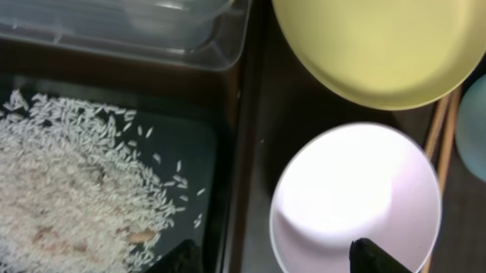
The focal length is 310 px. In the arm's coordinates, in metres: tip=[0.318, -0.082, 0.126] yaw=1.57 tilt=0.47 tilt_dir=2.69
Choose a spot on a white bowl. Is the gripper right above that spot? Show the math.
White bowl: at (358, 191)
Where the gripper would land: (233, 185)
Error right in the picture ≈ 0.098 m
Error up in the picture ≈ -0.007 m
Picture right, in the arm's axes = (cos(yaw), sin(yaw)) = (cos(1.57), sin(1.57)) = (0.001, 1.000)
Picture up, in the arm's axes = (-sin(yaw), cos(yaw)) = (-1.000, 0.001)
Move = error right × picture right + error up × picture up = 0.098 × (0.001, 1.000) + (-0.007) × (-1.000, 0.001) = (0.007, 0.098) m
Target = tip + move = (0.318, -0.082) + (0.007, 0.098) = (0.325, 0.016) m
Distance to move = √(0.007² + 0.098²) = 0.098 m
Lined up (within 0.02 m)? 0.098 ≥ 0.02, so no
